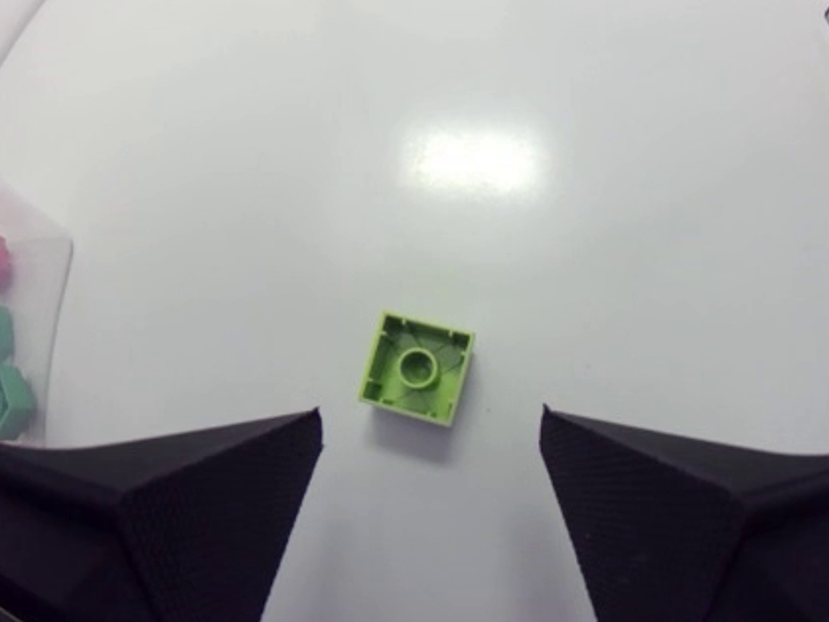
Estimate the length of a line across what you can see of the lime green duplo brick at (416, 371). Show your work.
Actual span ≈ 3.2 cm
Endpoints: (405, 413), (429, 325)
Span in the image = √((429 - 405)² + (413 - 325)²) = 91 px
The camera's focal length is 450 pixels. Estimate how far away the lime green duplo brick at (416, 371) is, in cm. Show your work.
Distance from the camera = focal length × actual span / span in the image = 450 × 3.2 / 91 = 15.8 cm
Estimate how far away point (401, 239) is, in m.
0.18
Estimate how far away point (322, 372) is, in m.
0.17
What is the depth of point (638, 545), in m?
0.06
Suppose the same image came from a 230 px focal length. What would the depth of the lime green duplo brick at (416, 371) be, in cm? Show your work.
Distance from the camera = focal length × actual span / span in the image = 230 × 3.2 / 91 = 8.1 cm
